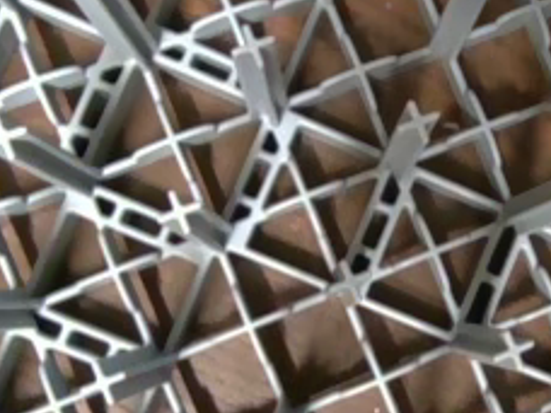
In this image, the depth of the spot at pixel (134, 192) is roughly 32.2 centimeters.
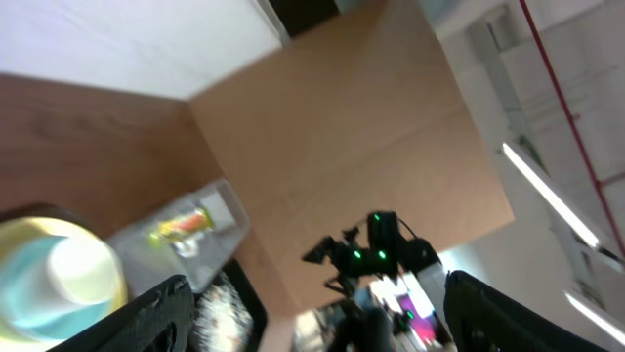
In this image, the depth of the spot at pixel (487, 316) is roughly 7.3 centimeters.
